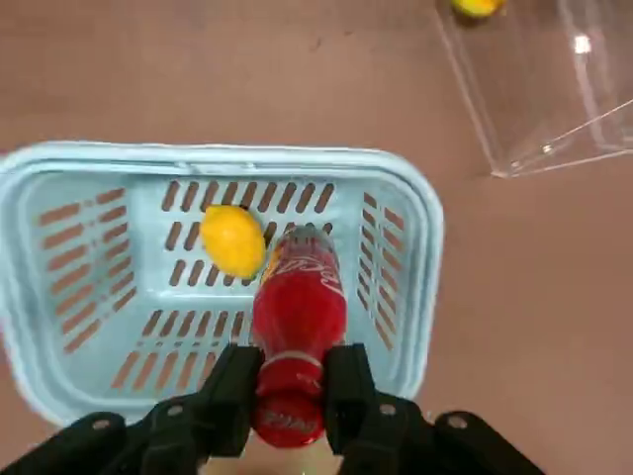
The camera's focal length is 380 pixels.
how wide would u say the yellow fruit is
A rough figure will do. Write numbers in words.
sixty-five millimetres
What's the distance from my viewpoint to the yellow fruit? A rough figure will do. Write numbers in words.
three hundred ninety-six millimetres
